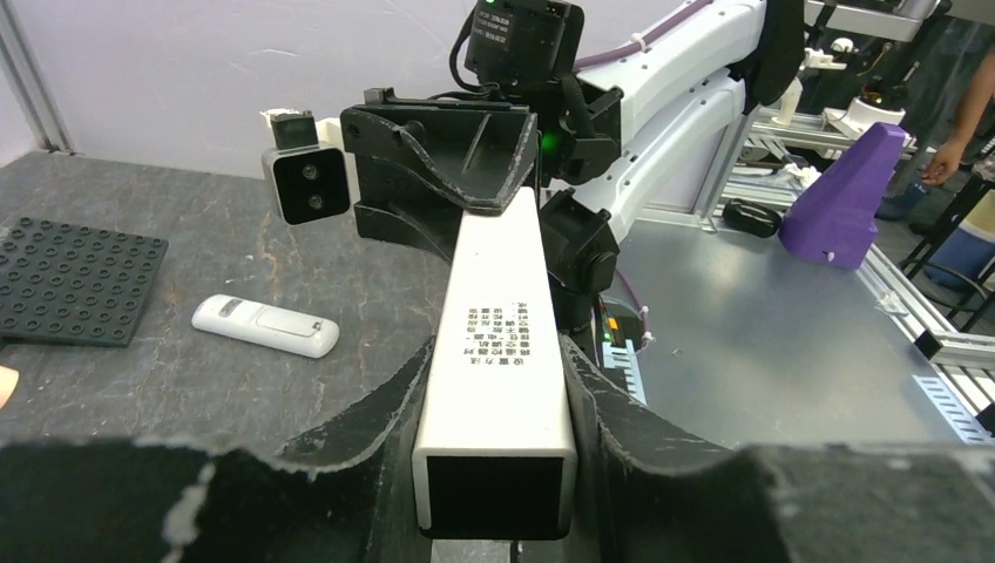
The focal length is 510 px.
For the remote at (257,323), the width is thirty-nine millimetres.
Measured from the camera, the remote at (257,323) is four hundred ninety-seven millimetres away.
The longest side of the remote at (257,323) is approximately one hundred forty-three millimetres.
